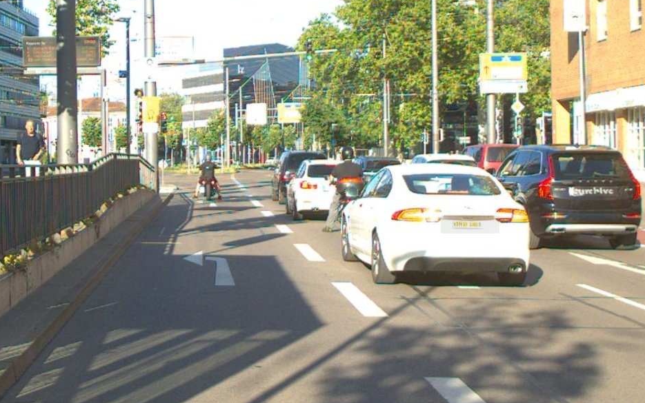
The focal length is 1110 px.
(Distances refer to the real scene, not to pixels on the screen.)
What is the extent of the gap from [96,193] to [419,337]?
1074 cm

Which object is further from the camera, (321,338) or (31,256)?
(31,256)

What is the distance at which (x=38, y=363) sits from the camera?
8.17 m

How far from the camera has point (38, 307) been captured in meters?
10.4

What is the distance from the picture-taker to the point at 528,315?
11437 mm

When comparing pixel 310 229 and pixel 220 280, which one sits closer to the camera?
pixel 220 280

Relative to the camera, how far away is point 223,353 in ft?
29.2

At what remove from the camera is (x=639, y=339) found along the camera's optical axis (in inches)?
398

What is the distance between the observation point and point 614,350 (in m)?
9.44

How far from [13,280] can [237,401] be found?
3.89 m

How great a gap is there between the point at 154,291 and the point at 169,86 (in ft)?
102

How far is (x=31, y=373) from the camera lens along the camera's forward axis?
7.79 m

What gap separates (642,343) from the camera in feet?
32.4

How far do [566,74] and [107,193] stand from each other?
37.9 metres

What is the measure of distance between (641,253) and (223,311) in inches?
400

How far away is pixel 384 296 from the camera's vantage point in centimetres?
1272

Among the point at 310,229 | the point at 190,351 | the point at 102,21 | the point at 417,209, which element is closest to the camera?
the point at 190,351

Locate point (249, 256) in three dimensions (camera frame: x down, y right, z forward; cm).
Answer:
(82, -114, 1739)

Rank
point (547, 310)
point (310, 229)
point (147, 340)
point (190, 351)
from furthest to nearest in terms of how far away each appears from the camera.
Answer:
1. point (310, 229)
2. point (547, 310)
3. point (147, 340)
4. point (190, 351)

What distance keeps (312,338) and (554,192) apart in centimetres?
994

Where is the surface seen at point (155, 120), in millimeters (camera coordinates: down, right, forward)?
(-2777, -5989, 39548)

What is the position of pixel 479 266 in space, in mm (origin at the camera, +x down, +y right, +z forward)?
(720, 1792, 13126)

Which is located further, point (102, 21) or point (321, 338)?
point (102, 21)
